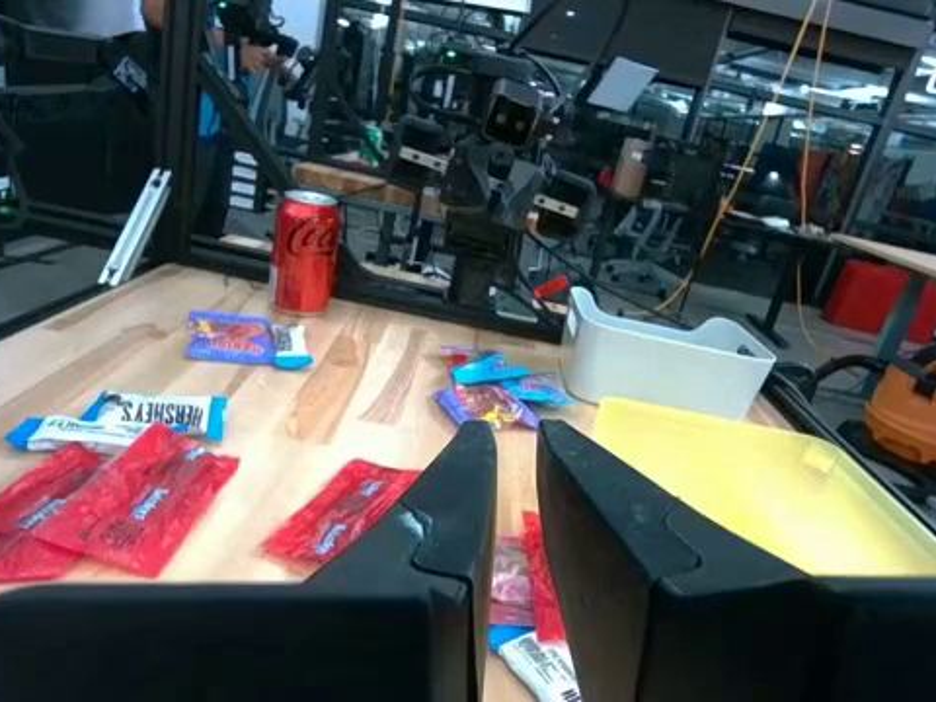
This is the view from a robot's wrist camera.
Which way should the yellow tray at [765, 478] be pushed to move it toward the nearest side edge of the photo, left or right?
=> right
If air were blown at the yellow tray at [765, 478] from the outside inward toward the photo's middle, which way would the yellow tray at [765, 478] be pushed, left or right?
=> left
